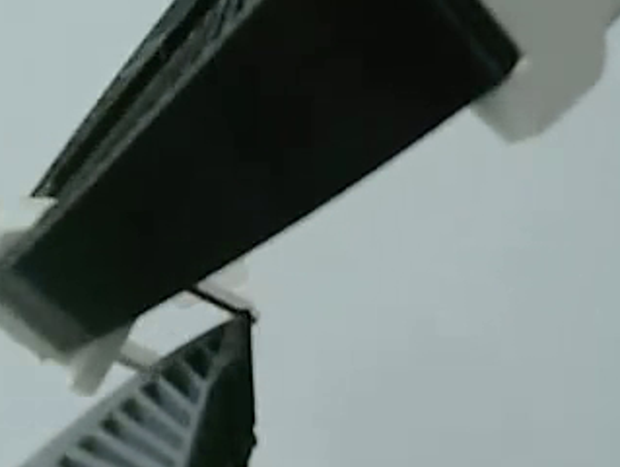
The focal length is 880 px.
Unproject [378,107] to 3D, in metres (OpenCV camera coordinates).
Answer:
(0.006, -0.012, 0.080)

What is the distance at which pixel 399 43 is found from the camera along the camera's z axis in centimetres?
7.6

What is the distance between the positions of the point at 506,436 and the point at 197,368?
0.56m

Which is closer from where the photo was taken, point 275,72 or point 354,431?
point 275,72

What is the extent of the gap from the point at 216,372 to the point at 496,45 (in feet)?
0.18

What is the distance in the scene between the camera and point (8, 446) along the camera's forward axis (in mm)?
521

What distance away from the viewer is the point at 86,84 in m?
0.57

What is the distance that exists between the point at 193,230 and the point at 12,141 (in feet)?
1.60

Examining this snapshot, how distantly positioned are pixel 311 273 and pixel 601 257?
0.806 feet

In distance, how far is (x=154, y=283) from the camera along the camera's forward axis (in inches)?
3.94

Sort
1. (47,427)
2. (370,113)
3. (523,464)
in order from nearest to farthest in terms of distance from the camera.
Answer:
1. (370,113)
2. (47,427)
3. (523,464)

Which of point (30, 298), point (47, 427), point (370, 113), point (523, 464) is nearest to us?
point (370, 113)

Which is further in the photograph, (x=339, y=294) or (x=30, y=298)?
(x=339, y=294)

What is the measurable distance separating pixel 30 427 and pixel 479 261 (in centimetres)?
32.7

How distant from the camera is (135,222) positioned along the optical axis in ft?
0.32

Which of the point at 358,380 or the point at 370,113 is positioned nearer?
the point at 370,113

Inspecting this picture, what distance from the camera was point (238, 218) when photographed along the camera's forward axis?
9.2 centimetres

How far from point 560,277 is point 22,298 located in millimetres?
611

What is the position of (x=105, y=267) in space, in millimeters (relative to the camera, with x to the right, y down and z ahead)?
(-23, 4, 101)

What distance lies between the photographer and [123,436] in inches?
3.89

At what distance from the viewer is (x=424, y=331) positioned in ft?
2.05

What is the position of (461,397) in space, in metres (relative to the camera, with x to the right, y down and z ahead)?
(0.107, 0.116, 0.626)

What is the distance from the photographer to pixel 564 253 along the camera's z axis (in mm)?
679
